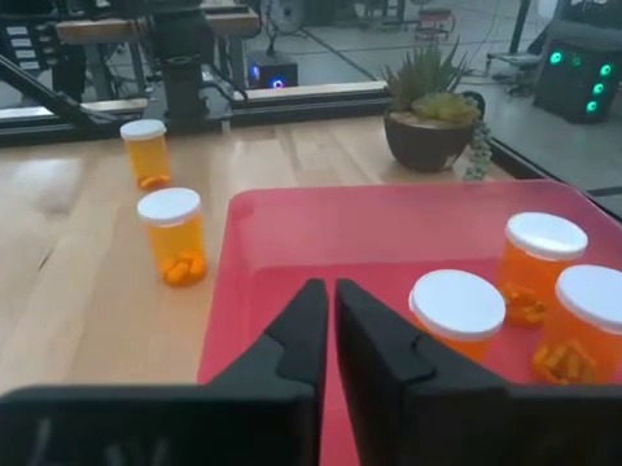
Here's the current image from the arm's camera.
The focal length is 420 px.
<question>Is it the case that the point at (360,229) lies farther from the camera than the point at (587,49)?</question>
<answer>No</answer>
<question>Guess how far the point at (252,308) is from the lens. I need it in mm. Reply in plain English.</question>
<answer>The point at (252,308) is at a depth of 299 mm.</answer>
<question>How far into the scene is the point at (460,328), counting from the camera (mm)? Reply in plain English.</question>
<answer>Seen from the camera, the point at (460,328) lies at a depth of 200 mm.</answer>
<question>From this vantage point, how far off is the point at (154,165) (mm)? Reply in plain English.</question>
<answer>The distance from the camera to the point at (154,165) is 441 mm.</answer>
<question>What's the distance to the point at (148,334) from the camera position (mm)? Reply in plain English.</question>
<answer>Relative to the camera, the point at (148,334) sits at a depth of 280 mm.</answer>
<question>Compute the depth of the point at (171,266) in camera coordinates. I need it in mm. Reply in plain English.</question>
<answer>From the viewpoint of this photo, the point at (171,266) is 314 mm away.</answer>
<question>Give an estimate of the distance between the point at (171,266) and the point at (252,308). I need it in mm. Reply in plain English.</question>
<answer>distance from the point at (171,266) to the point at (252,308) is roughly 72 mm</answer>
